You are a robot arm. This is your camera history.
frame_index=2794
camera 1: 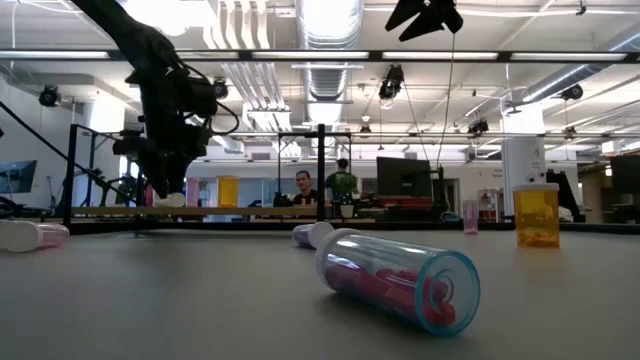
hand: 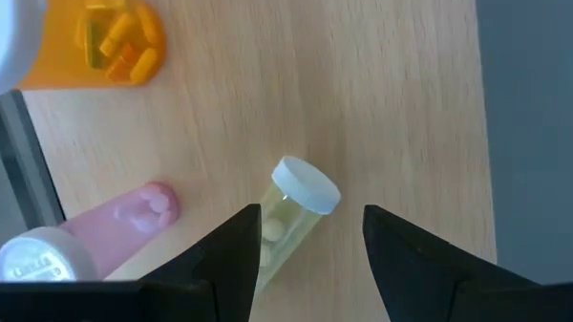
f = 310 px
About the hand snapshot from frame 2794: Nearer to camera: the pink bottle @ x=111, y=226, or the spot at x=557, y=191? the pink bottle @ x=111, y=226
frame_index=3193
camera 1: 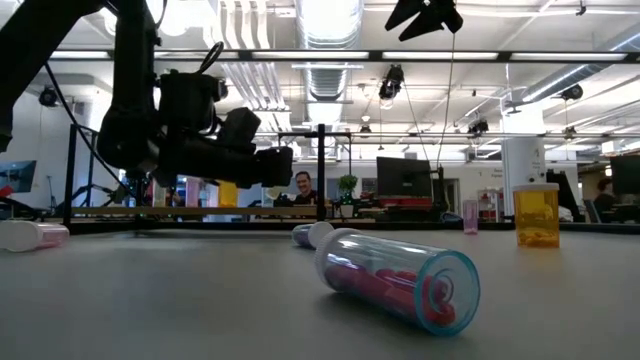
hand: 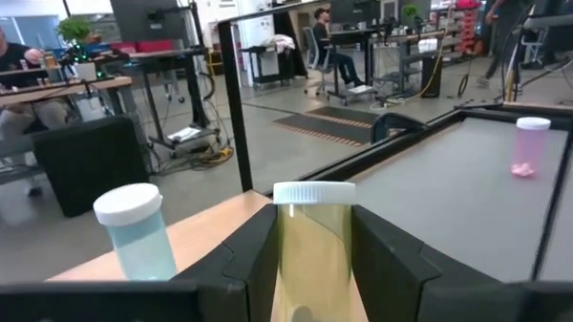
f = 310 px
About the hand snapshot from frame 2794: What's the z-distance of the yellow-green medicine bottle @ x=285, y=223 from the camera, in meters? approx. 0.131 metres
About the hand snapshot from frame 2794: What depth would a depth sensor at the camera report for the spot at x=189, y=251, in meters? approx. 0.070 metres
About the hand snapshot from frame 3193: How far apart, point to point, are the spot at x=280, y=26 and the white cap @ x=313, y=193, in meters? approx. 5.738 metres
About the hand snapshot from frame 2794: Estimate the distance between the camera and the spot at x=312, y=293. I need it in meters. approx. 0.144 metres
